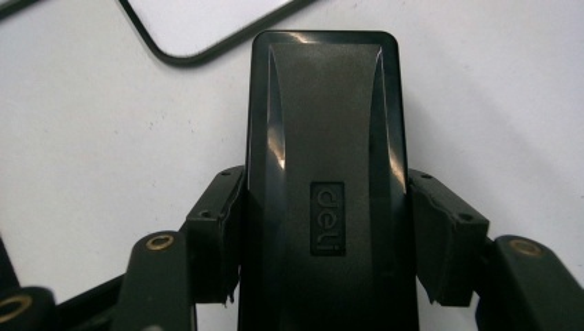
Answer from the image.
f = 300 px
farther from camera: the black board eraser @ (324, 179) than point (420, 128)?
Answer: No.
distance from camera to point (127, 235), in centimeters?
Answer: 12.2 centimeters.
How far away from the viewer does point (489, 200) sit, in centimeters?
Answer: 11.8 centimeters.
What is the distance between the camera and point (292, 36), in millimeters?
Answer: 89 millimeters.
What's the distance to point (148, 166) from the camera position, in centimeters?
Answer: 12.9 centimeters.
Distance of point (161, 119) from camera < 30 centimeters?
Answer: Yes.
